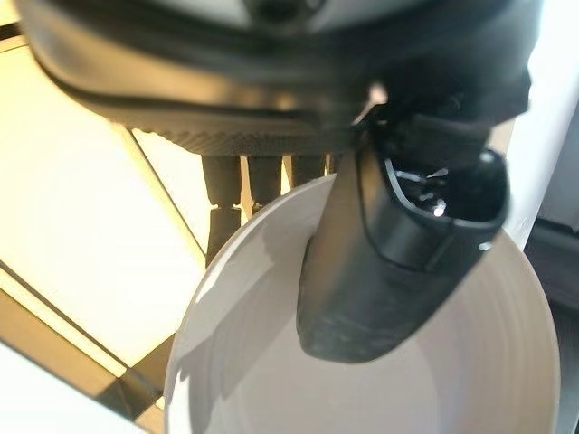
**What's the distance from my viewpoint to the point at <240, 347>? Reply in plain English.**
The point at <240, 347> has a depth from the camera of 4.7 inches.

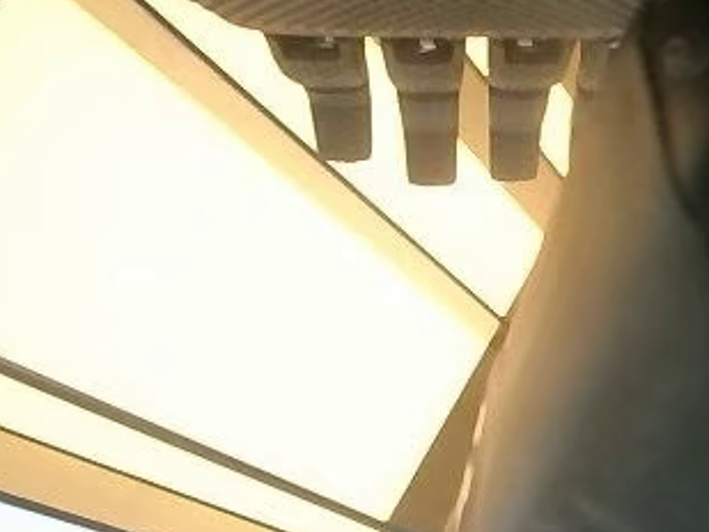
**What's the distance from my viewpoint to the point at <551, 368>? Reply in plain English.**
The point at <551, 368> has a depth from the camera of 2.5 inches.

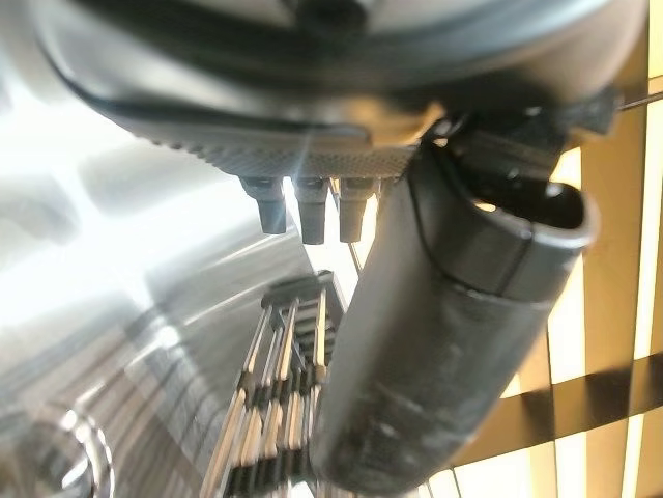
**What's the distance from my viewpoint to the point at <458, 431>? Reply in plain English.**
The point at <458, 431> has a depth from the camera of 2.5 inches.

